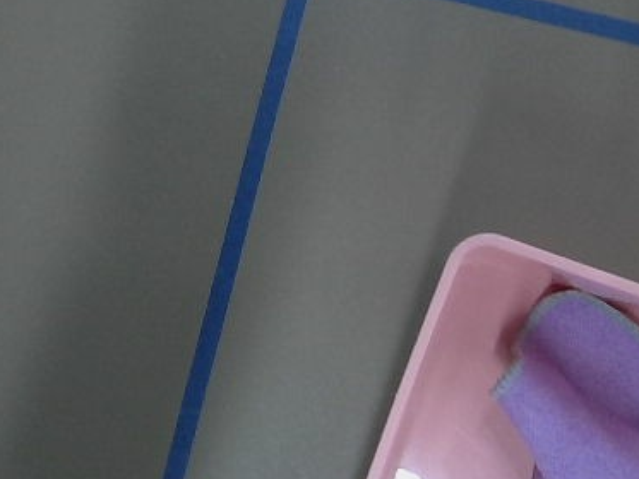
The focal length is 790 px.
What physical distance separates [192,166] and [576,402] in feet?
0.685

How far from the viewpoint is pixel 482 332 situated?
1.220 ft

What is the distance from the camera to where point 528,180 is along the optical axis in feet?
1.220

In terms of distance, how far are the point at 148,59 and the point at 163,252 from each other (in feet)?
0.312

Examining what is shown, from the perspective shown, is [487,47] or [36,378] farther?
[36,378]

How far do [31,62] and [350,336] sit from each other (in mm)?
207

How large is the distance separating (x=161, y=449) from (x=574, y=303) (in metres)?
0.210

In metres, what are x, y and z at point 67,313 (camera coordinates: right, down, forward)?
(-0.124, 0.037, 0.396)

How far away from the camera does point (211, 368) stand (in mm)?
390

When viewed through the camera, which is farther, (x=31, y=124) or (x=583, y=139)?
(x=31, y=124)

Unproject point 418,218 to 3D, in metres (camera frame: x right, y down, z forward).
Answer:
(0.048, -0.010, 0.377)

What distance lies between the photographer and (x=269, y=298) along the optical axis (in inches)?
15.18

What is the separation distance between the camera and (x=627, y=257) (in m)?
0.368

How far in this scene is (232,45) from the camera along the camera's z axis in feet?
1.263

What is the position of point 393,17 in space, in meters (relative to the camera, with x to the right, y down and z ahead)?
(0.035, -0.107, 0.377)

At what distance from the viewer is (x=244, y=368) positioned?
38.8 centimetres

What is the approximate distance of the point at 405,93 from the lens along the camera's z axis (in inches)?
14.84

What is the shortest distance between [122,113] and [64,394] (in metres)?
0.141

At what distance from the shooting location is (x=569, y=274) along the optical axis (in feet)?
0.940

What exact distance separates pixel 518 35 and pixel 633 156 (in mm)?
79

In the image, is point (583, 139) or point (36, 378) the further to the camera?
point (36, 378)
